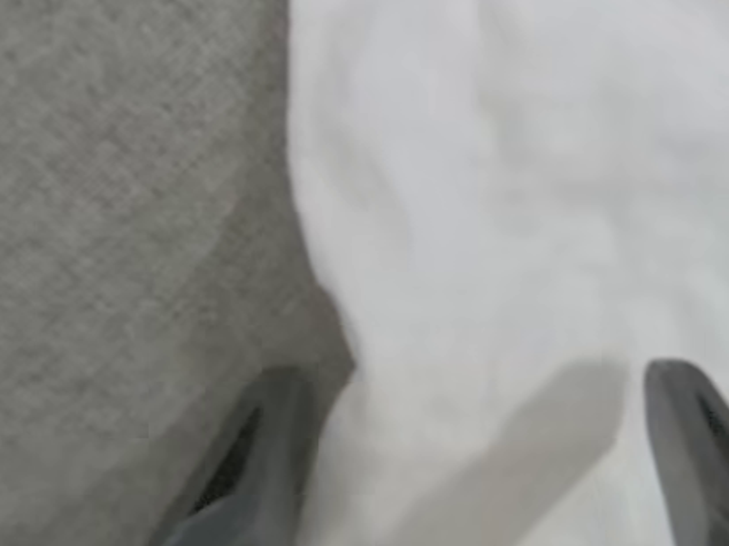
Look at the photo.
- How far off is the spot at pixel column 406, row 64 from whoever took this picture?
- Around 111 mm.
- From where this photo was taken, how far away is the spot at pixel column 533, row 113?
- Around 111 mm.
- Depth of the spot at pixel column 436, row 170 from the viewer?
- Around 109 mm.
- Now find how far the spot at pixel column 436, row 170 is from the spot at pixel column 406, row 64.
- Around 14 mm.
